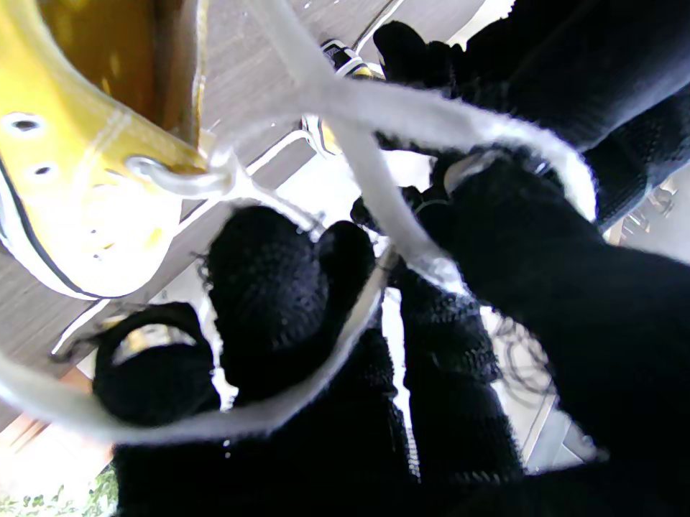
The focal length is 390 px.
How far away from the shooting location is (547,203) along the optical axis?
0.226 ft

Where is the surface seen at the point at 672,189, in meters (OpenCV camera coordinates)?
(0.698, -0.147, 0.858)

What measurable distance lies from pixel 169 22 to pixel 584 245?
11.9 centimetres

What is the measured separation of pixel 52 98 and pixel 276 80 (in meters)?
0.227

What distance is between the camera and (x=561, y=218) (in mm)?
67

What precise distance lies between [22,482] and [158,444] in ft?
1.472

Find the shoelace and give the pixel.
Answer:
[378,107]

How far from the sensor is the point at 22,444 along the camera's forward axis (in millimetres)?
380

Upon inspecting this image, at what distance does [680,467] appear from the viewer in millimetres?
48

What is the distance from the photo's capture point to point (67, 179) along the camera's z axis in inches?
4.42

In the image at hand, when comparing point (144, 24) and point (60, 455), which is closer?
point (144, 24)

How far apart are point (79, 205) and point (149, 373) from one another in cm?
8.3

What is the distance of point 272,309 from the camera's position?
0.074 metres

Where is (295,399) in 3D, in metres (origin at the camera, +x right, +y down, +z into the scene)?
(-0.011, 0.032, 0.087)

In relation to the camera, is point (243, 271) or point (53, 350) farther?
point (53, 350)

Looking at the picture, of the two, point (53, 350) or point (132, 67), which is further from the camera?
point (53, 350)

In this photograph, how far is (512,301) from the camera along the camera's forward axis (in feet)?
0.223

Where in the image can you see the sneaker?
[77, 144]

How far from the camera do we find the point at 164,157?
0.316ft
